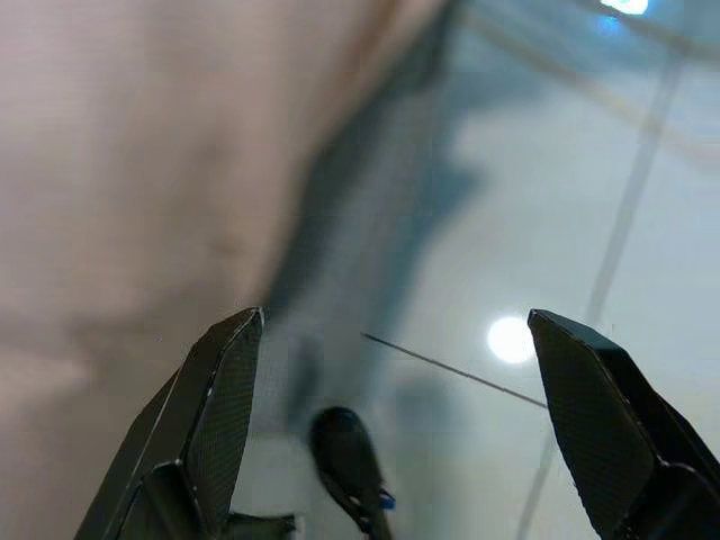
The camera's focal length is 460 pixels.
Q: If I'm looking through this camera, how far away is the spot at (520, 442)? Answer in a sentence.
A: Its depth is about 0.548 meters.
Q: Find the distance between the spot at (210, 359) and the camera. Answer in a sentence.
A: That's 0.084 meters.
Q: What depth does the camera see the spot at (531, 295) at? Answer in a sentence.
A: It's 0.570 meters away.
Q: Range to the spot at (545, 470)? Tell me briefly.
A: Looks like 0.544 meters.
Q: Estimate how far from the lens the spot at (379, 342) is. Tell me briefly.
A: Looks like 0.586 meters.
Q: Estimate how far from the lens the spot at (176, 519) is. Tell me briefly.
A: 0.071 meters from the camera.
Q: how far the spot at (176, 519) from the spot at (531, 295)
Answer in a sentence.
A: They're about 0.555 meters apart.
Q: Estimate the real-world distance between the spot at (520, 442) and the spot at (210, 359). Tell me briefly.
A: Estimated: 0.552 meters.
